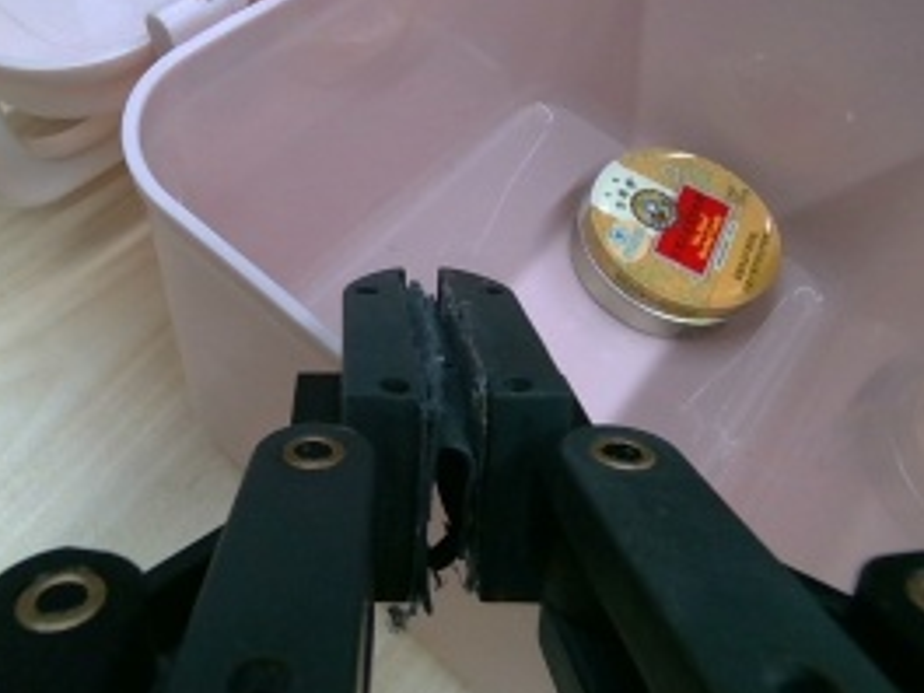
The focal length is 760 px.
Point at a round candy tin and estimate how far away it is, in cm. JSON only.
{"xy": [680, 236], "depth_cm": 26.5}
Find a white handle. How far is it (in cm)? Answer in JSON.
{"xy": [29, 166], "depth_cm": 23.7}
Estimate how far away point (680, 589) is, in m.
0.055
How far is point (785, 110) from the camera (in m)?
0.261
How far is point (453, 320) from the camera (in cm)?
9.9
